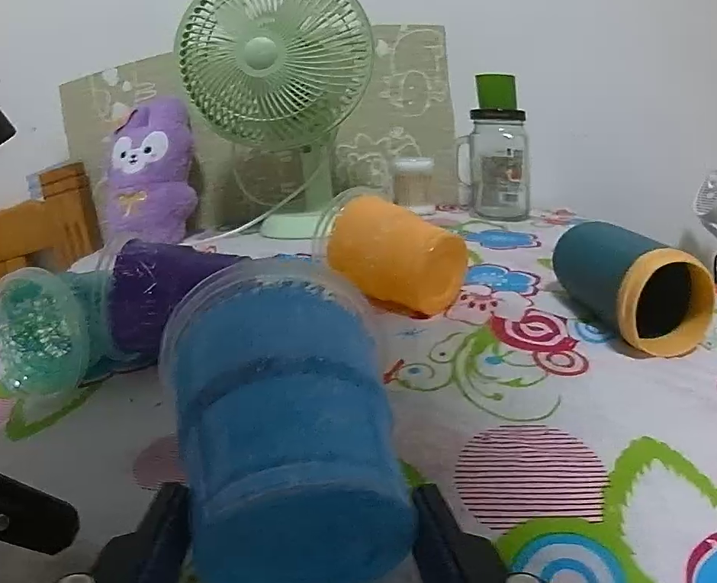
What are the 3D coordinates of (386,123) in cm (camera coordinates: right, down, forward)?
(4.6, -25.1, 66.7)

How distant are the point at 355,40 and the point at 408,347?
0.345 m

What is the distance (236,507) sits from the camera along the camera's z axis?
3.23 inches

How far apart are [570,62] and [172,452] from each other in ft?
2.555

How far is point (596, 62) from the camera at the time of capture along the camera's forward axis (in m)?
0.645

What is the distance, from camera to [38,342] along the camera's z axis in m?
0.211

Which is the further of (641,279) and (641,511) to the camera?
(641,279)

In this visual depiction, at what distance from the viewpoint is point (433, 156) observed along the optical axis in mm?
686

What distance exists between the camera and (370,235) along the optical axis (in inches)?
11.32

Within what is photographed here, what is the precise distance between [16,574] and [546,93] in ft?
2.658

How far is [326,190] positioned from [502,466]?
18.96 inches

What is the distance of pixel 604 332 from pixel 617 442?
0.107 meters

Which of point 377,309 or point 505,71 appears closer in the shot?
point 377,309

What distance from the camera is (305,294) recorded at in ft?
0.437

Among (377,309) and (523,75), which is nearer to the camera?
(377,309)

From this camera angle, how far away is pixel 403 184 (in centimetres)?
62.5

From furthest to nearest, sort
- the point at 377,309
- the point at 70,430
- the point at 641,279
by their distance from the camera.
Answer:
the point at 377,309 → the point at 641,279 → the point at 70,430

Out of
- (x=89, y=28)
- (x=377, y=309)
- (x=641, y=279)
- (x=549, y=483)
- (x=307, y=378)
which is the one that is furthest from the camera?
(x=89, y=28)

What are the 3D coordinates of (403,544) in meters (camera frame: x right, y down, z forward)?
(0.012, 0.056, 0.095)

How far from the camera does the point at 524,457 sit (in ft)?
0.514

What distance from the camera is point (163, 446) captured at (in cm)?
17.5

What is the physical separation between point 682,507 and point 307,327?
14.0 cm

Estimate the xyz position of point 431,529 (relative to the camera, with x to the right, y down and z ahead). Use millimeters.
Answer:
(17, 50, 91)
